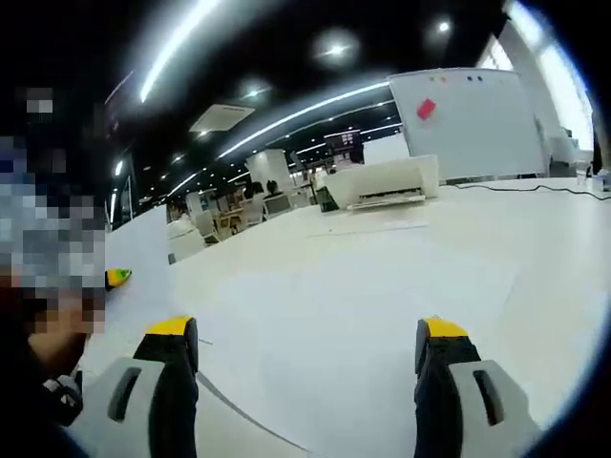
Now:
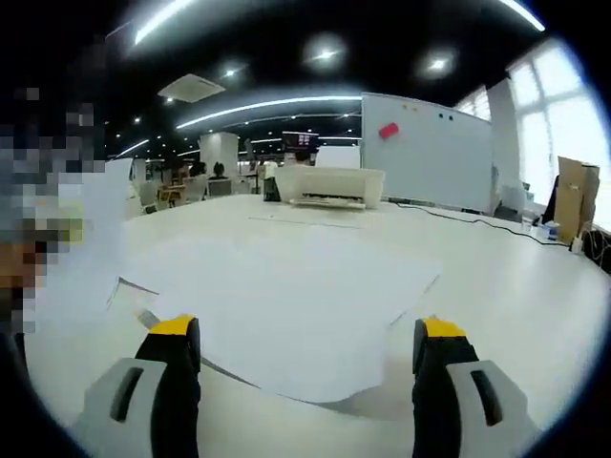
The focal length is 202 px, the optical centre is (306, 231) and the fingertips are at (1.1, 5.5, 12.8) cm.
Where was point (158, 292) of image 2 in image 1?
[212, 342]
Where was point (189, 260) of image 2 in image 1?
[245, 299]
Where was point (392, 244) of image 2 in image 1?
[461, 241]
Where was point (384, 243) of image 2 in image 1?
[452, 242]
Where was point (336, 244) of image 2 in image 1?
[401, 254]
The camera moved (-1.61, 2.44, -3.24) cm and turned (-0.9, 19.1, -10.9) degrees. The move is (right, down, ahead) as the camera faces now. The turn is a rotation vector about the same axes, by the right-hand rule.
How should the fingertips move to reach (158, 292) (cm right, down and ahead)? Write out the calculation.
Match in image 1: (212, 342)
Lens distortion: too large to triangulate
Estimated depth: about 16.7 cm
Right of the camera: about -15.9 cm
Down from the camera: about 6.5 cm
Offset = (right, down, depth) - fingertips = (-15.9, 6.5, 16.7) - (1.1, 5.5, 12.8) = (-17.0, 1.0, 3.9) cm
Would the fingertips close on that exact spot? no
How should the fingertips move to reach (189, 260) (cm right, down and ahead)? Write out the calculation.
Match in image 1: (245, 299)
Lens distortion: too large to triangulate
Estimated depth: about 25.4 cm
Right of the camera: about -16.8 cm
Down from the camera: about 4.1 cm
Offset = (right, down, depth) - fingertips = (-16.8, 4.1, 25.4) - (1.1, 5.5, 12.8) = (-17.9, -1.4, 12.6) cm
Would the fingertips close on that exact spot? no
